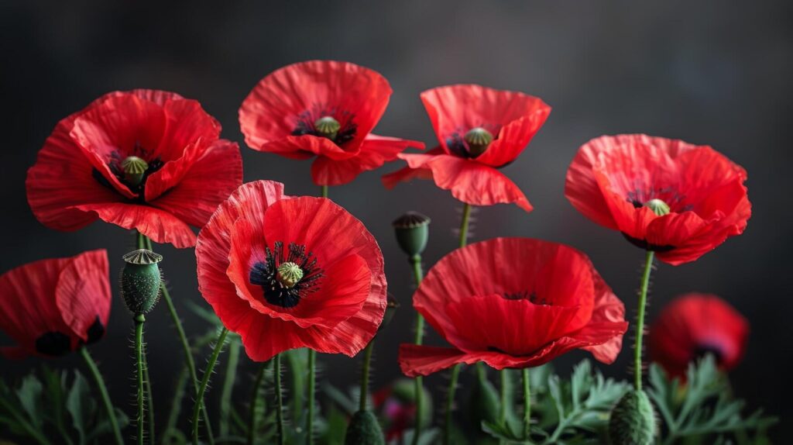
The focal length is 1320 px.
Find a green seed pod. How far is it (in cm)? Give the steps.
Location: (140, 281)
Endpoints: (139, 313), (142, 249)
Size in the image = √((142 - 139)² + (313 - 249)²) = 64 px
Physical size ≈ 2.2 cm
Distance from the camera = focal length · physical size / size in the image = 1320 · 2.2 / 64 = 45.4 cm
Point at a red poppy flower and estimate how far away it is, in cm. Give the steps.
Location: (515, 308)
Endpoints: (417, 309), (621, 301)
Size in the image = √((621 - 417)² + (309 - 301)²) = 204 px
Physical size ≈ 7.7 cm
Distance from the camera = focal length · physical size / size in the image = 1320 · 7.7 / 204 = 49.8 cm
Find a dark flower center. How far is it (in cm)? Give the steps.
Location: (286, 274)
Endpoints: (251, 282), (321, 268)
Size in the image = √((321 - 251)² + (282 - 268)²) = 71 px
Physical size ≈ 2.6 cm
Distance from the camera = focal length · physical size / size in the image = 1320 · 2.6 / 71 = 48.3 cm
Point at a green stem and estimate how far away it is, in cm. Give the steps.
Location: (182, 339)
Endpoints: (139, 232), (213, 444)
Size in the image = √((213 - 139)² + (444 - 232)²) = 225 px
Physical size ≈ 8.7 cm
Distance from the camera = focal length · physical size / size in the image = 1320 · 8.7 / 225 = 51.0 cm
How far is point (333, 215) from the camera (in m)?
0.47
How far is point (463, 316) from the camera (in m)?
0.49
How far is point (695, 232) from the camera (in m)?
0.49
